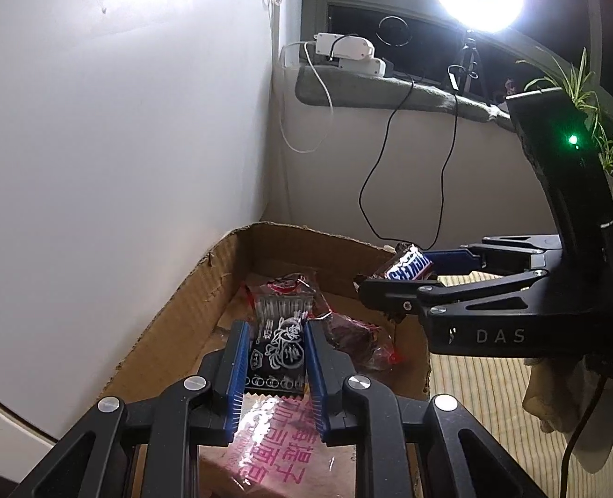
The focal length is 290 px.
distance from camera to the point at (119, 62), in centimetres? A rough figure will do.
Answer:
About 13 centimetres from the camera.
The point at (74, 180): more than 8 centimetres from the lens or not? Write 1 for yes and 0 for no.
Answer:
1
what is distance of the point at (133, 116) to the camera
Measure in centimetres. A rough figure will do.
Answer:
It's 17 centimetres away.
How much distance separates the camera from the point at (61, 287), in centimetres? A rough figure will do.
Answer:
About 13 centimetres from the camera.
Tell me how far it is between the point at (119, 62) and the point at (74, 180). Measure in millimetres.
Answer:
About 87 millimetres, straight-line.
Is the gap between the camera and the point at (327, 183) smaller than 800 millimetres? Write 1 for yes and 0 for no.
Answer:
1
